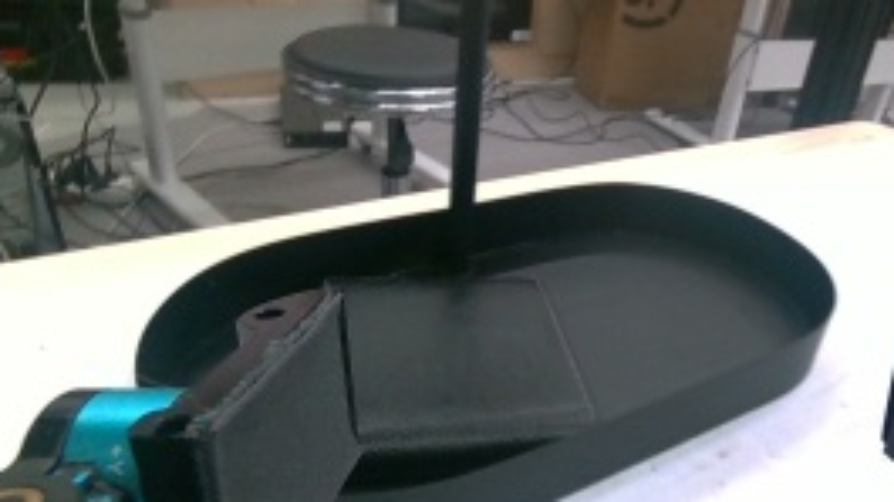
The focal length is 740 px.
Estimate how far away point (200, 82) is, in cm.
217.8
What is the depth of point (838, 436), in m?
0.294
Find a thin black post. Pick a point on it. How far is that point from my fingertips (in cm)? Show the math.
Where the fingertips would meet: at (619, 372), depth ≈ 11.4 cm
Thin black post: at (828, 102), depth ≈ 139.0 cm
Ahead = object depth − fingertip depth = 139.0 − 11.4 = 127.6 cm
Right of the fingertips ≈ 50.6 cm
Down from the fingertips ≈ -42.9 cm
Distance = √(ahead² + right² + down²) = √(127.6² + 50.6² + (-42.9)²) = 143.8 cm
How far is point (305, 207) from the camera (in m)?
1.749
